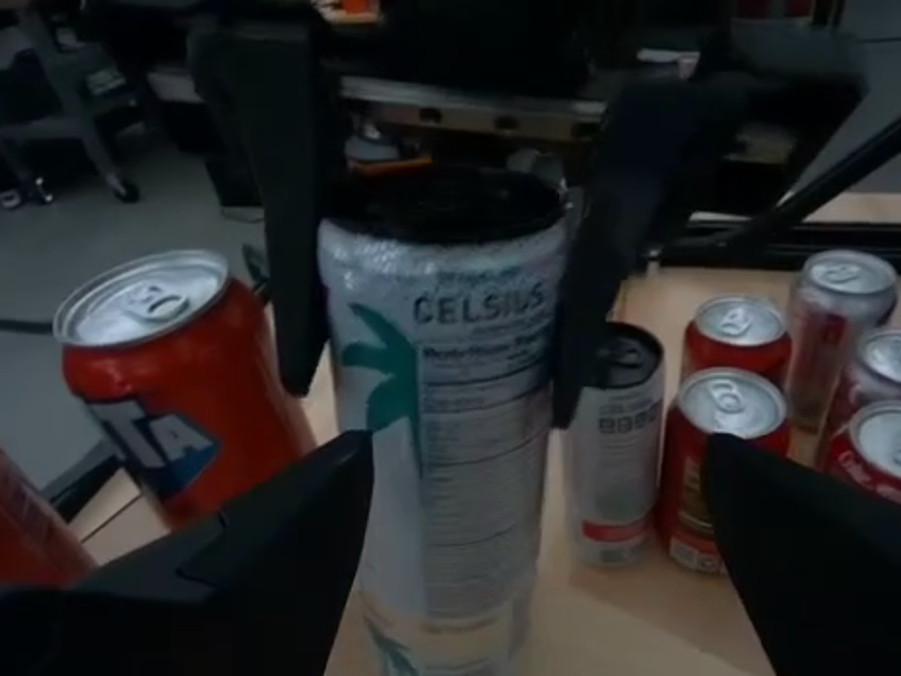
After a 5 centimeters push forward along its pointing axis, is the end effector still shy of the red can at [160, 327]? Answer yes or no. yes
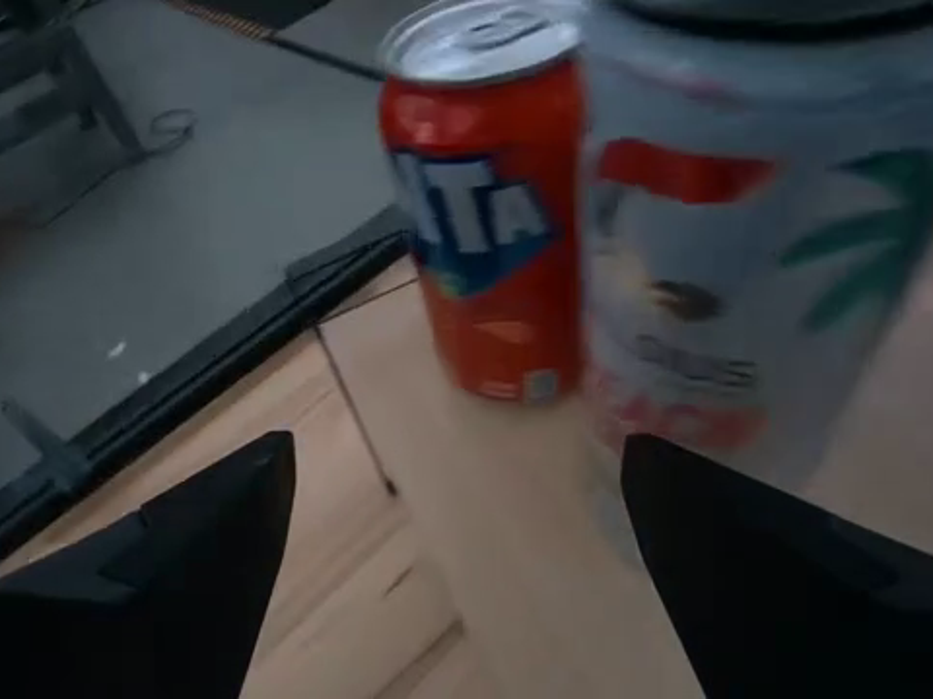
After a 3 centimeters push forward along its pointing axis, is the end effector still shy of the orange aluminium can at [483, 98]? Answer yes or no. yes
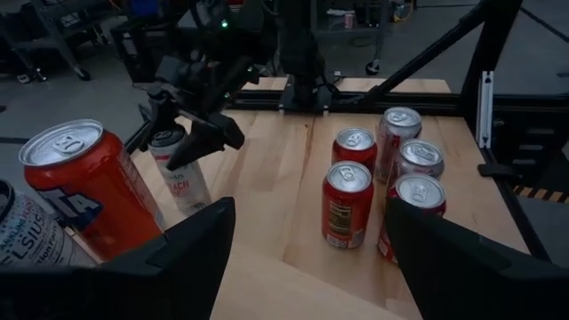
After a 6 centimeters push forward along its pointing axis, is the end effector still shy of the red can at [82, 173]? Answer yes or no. yes
